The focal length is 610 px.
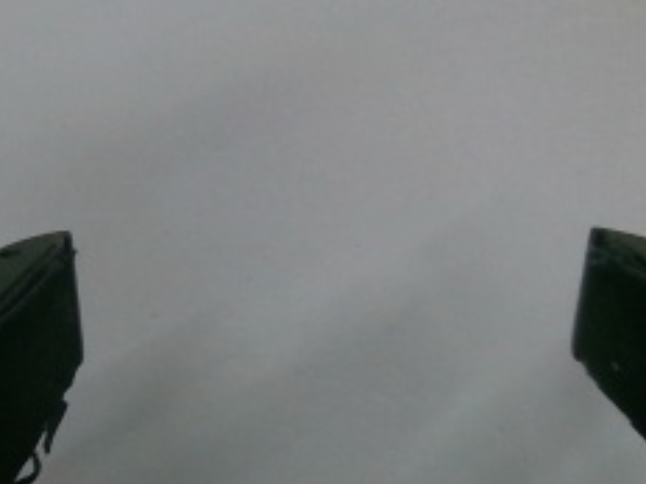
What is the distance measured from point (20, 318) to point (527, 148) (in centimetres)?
12.9

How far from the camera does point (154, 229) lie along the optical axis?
13.8 cm

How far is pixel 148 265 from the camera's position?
0.134 meters

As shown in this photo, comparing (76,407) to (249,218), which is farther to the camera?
(249,218)

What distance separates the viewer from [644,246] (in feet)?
0.293

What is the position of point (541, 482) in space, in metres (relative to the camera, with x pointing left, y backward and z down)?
(-0.041, -0.119, 0.045)

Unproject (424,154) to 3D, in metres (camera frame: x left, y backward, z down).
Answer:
(-0.025, -0.155, -0.022)

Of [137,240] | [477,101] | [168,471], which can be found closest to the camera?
[168,471]

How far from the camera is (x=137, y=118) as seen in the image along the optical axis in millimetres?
153

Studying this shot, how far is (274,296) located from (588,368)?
0.063 m

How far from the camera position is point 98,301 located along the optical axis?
12.8cm

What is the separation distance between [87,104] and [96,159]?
0.062 ft

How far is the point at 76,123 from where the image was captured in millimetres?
151

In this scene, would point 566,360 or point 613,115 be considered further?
point 613,115

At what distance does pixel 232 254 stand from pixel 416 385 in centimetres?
4.9

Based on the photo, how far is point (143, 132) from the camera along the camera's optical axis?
0.152m

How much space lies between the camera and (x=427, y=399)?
0.410 ft

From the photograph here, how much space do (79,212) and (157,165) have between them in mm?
22

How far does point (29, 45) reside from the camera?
163mm

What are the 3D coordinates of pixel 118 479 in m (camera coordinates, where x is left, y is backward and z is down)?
(0.039, -0.112, 0.045)

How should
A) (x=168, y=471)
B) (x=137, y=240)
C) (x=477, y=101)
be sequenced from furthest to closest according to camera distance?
(x=477, y=101) → (x=137, y=240) → (x=168, y=471)

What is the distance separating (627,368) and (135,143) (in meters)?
0.117
